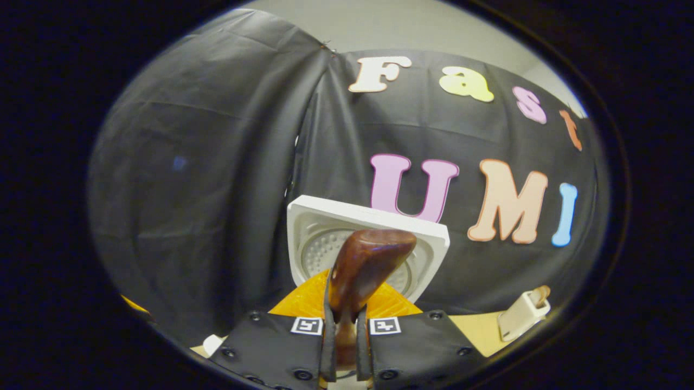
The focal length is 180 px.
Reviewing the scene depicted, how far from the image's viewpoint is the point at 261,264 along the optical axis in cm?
56.4

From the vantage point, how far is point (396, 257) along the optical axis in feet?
0.217

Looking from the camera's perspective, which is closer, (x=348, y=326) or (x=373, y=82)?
(x=348, y=326)

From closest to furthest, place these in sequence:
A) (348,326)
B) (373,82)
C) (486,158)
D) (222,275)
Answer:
(348,326), (486,158), (222,275), (373,82)

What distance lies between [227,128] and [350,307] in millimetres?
662

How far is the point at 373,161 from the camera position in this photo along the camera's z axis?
600 millimetres

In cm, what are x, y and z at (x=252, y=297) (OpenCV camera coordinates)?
(-41.6, 48.9, 56.1)

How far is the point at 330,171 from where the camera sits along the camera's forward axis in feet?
2.087

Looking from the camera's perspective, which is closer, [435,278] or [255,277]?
[435,278]

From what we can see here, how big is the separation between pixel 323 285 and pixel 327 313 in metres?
0.033

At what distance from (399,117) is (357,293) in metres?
0.653

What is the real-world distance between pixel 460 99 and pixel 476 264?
708 millimetres

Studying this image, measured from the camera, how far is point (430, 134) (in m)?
0.506

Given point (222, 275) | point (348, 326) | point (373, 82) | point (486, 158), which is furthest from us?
point (373, 82)

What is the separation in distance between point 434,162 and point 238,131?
675mm

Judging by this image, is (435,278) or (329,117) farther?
(329,117)

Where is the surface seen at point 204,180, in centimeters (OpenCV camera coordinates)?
(-52.2, -8.0, 46.6)

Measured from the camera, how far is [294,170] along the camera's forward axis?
25.60 inches

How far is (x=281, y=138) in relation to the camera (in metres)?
0.576

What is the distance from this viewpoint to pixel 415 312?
71 mm

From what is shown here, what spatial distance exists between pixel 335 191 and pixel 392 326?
0.584m

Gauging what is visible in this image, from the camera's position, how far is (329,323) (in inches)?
2.50

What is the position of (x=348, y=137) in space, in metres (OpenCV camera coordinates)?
(0.007, -0.273, 0.622)
